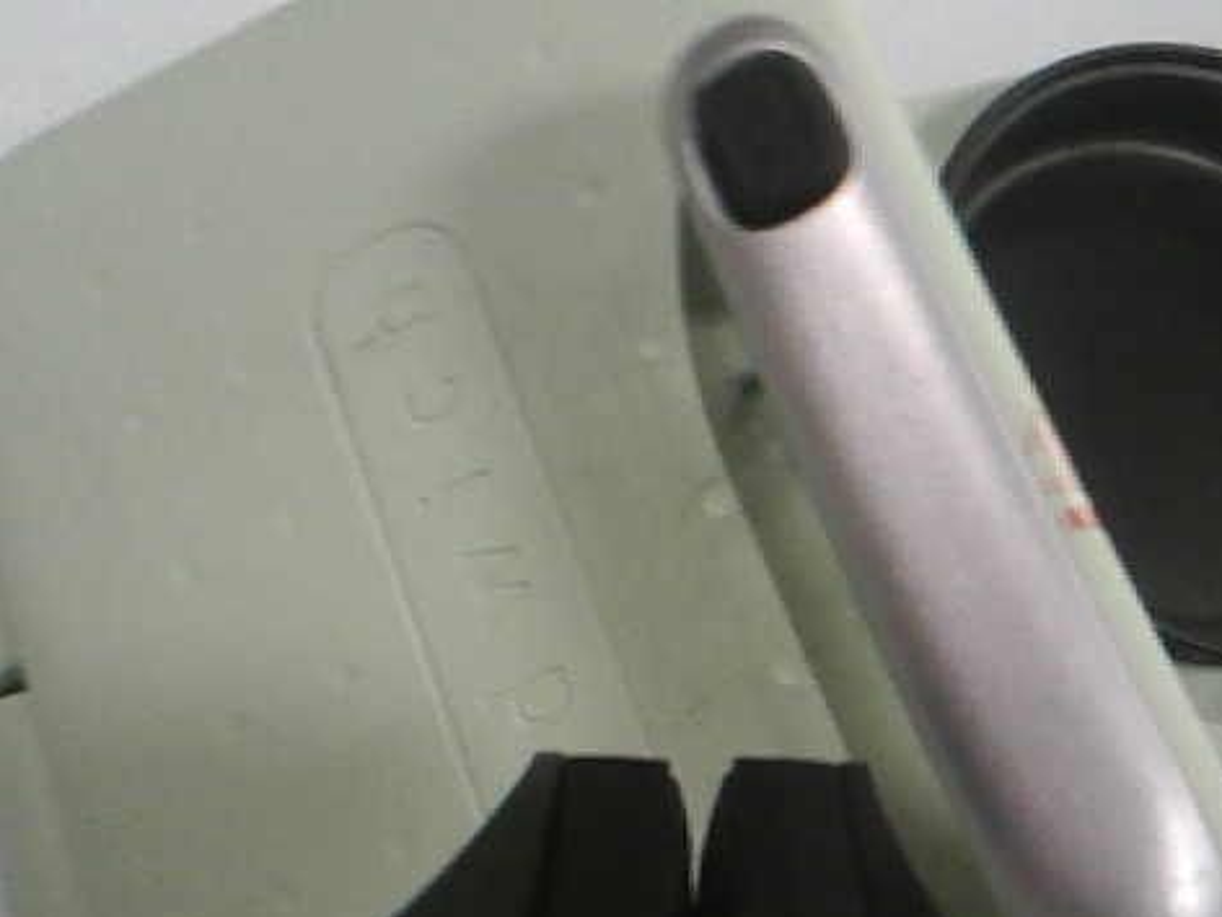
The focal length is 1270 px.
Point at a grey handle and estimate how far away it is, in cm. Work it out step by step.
Location: (819, 213)
Edges: (850, 577), (1040, 494)
Size in the image = sqrt((1040 - 850)^2 + (577 - 494)^2) = 207 px
Actual size ≈ 2.0 cm
Depth = focal length * actual size / size in the image = 1270 * 2.0 / 207 = 12.3 cm
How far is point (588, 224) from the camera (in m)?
0.168
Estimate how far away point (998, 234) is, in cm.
32.7
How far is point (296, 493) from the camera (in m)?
0.172
